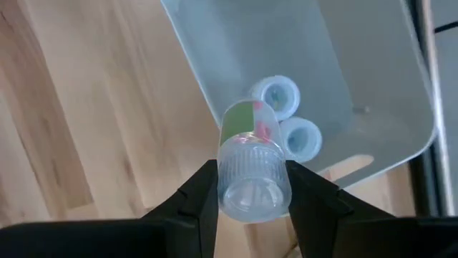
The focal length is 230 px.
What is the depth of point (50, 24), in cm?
20.3
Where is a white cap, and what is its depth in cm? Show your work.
Pixel: (275, 89)
Opposite edges: (262, 79), (295, 110)
Apparent span = sqrt((295 - 262)**2 + (110 - 79)**2) = 45 px
True span ~ 3.2 cm
Distance = focal length * true span / apparent span = 230 * 3.2 / 45 = 16.4 cm
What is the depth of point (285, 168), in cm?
9.6
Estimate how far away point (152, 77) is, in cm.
21.4
